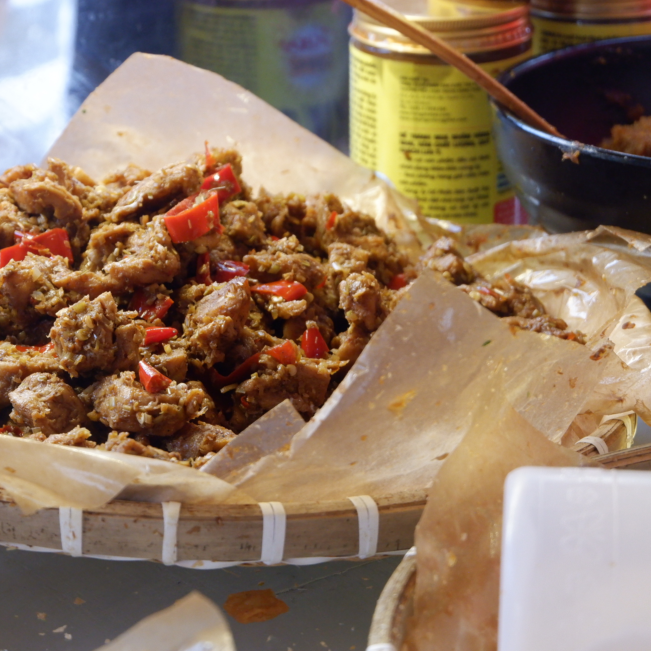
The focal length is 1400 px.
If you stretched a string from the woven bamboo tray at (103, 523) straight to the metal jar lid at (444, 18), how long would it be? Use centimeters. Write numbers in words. Thirty-four centimetres
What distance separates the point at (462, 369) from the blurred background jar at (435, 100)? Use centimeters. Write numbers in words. Twenty-five centimetres
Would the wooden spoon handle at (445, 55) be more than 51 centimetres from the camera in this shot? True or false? True
